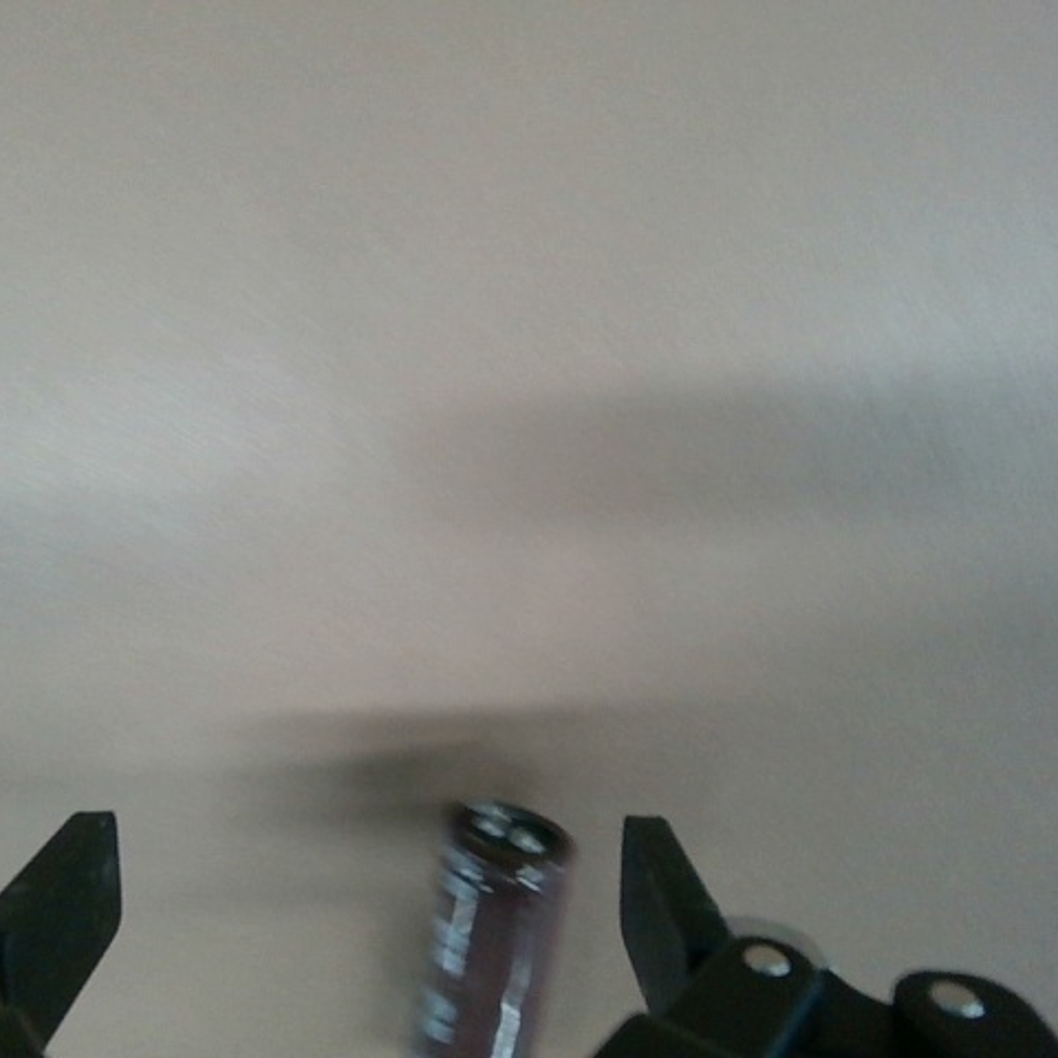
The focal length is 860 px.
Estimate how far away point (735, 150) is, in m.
0.186
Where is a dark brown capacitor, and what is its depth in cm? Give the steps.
Pixel: (508, 858)
Endpoints: (434, 925), (551, 948)
Size in pixels = √((551 - 434)² + (948 - 925)²) = 119 px
True size ≈ 2.7 cm
Depth = focal length × true size / size in pixels = 860 × 2.7 / 119 = 19.5 cm
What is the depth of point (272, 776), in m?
0.210
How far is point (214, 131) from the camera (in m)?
0.195
